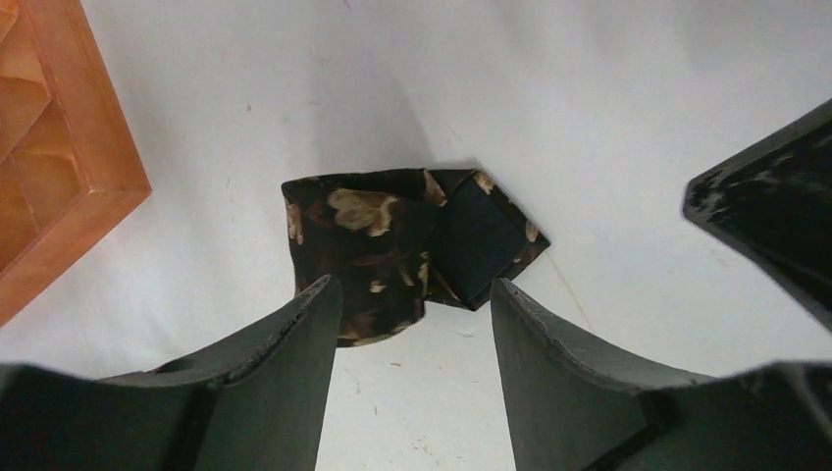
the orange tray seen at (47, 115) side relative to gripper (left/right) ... left
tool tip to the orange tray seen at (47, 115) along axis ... 21.6 cm
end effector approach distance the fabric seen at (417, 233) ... 5.2 cm
